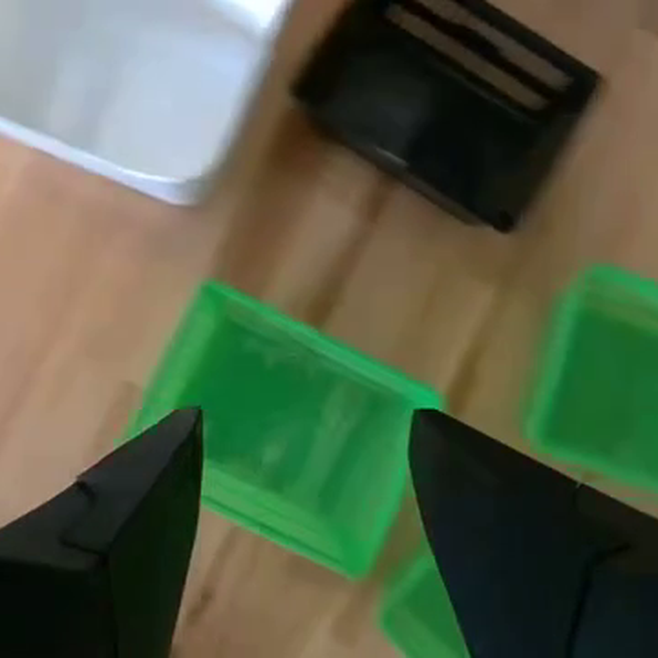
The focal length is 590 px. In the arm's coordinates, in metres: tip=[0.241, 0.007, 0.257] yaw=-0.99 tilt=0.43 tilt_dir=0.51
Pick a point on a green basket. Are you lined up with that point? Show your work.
Green basket: pixel (306, 404)
Going straight down, the gripper lands at: (268, 397)
Offset right in the picture: about 0.025 m
Offset up in the picture: about -0.004 m
Picture right, in the arm's axes = (cos(yaw), sin(yaw)) = (cos(-0.99), sin(-0.99)) = (0.549, -0.836)
Picture up, in the arm's axes = (-sin(yaw), cos(yaw)) = (0.836, 0.549)
Move = offset right * picture right + offset up * picture up = 0.025 * (0.549, -0.836) + (-0.004) * (0.836, 0.549) = (0.010, -0.023) m
New position = tip + move = (0.241, 0.007) + (0.010, -0.023) = (0.251, -0.016) m
Distance to move = sqrt(0.010^2 + (-0.023)^2) = 0.025 m
Lined up (within 0.02 m)? 0.025 >= 0.02, so no
